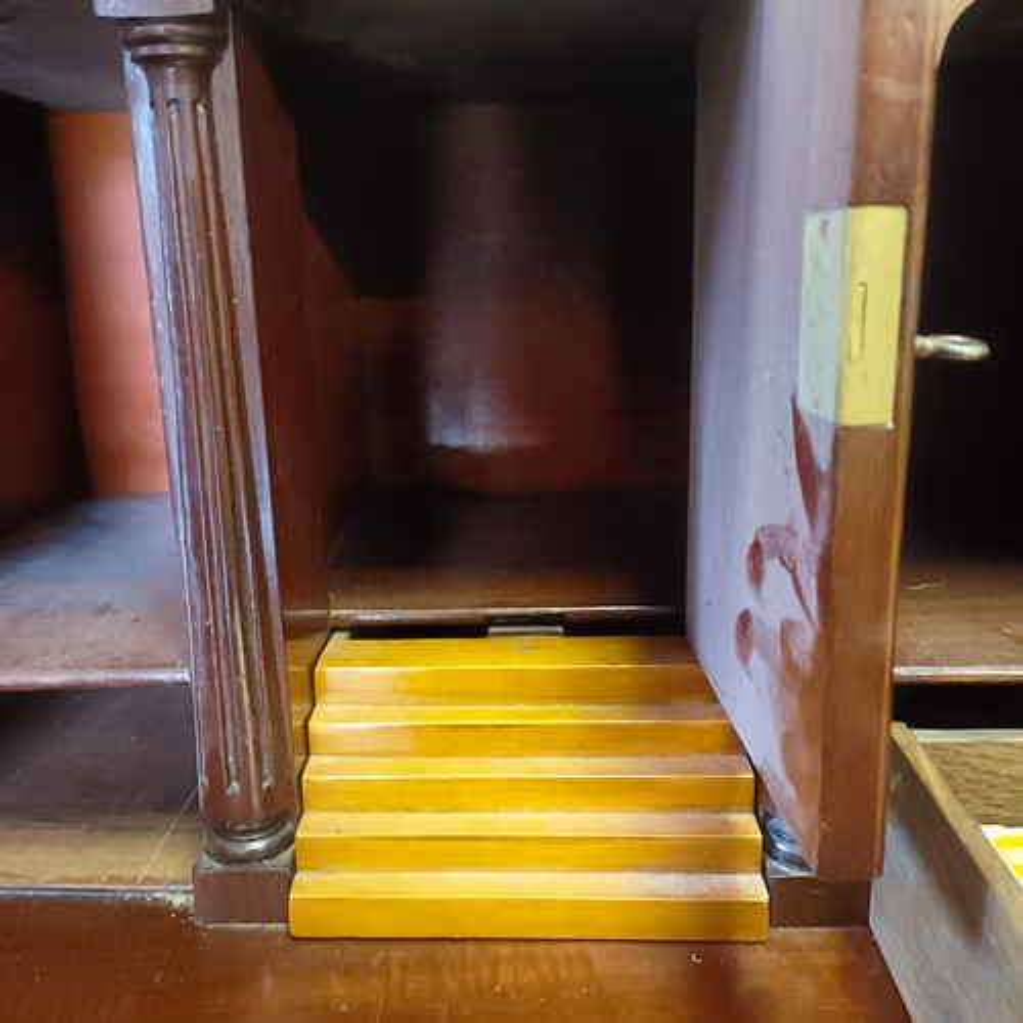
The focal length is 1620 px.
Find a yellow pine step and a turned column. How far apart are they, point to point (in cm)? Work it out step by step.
Yellow pine step: at (532, 905), depth ~ 43.3 cm
Turned column: at (215, 442), depth ~ 40.8 cm
Difference across the image ~ 14.7 cm
Depth difference = 43.3 - 40.8 = 2.5 cm
Straight-line distance = sqrt(difference across the image**2 + depth difference**2) = sqrt(14.7**2 + 2.5**2) = 14.9 cm
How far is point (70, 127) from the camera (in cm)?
56.9
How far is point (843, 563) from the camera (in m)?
0.313
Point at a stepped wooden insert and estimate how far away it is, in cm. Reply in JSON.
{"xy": [524, 794], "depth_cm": 44.4}
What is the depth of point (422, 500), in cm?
57.7
